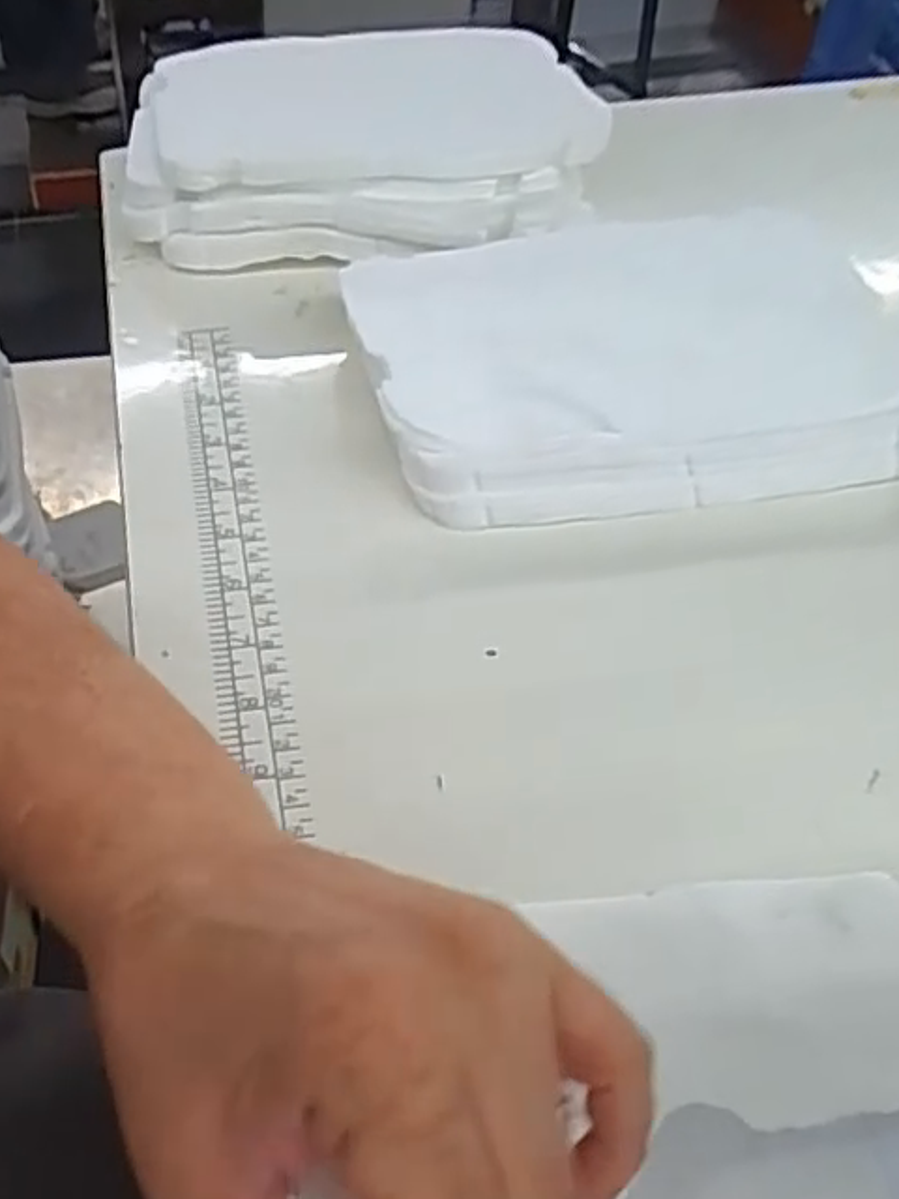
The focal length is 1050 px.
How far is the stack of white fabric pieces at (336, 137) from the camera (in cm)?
49.7
